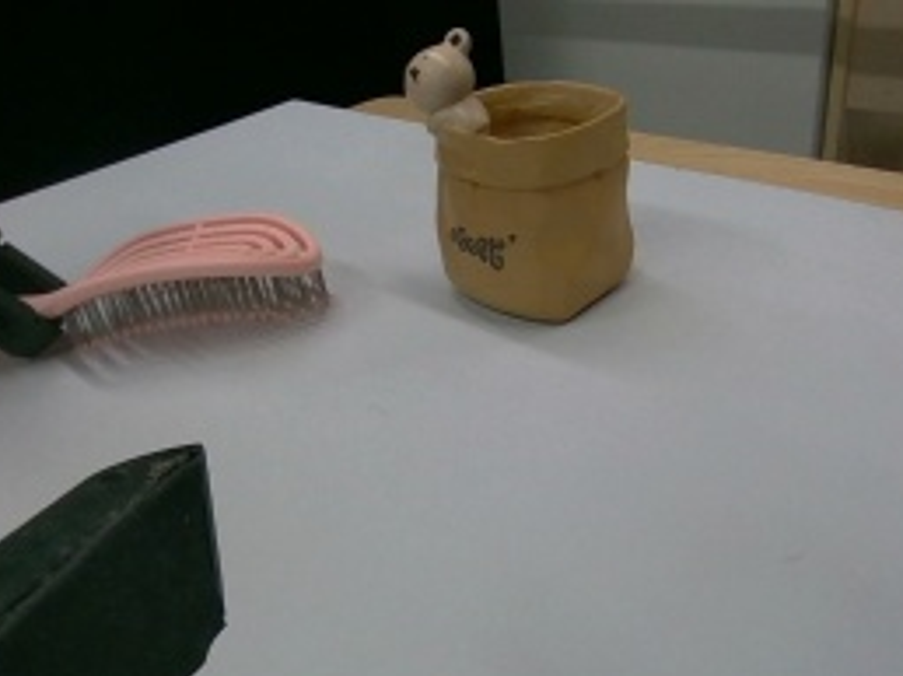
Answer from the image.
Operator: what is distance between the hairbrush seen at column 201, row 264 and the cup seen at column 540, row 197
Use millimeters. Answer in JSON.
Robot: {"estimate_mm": 148}
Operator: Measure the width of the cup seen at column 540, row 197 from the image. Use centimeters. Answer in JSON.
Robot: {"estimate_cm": 7.4}
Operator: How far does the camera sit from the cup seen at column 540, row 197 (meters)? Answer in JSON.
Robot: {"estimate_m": 0.281}
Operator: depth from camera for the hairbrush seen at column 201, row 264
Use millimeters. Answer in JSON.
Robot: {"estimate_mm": 320}
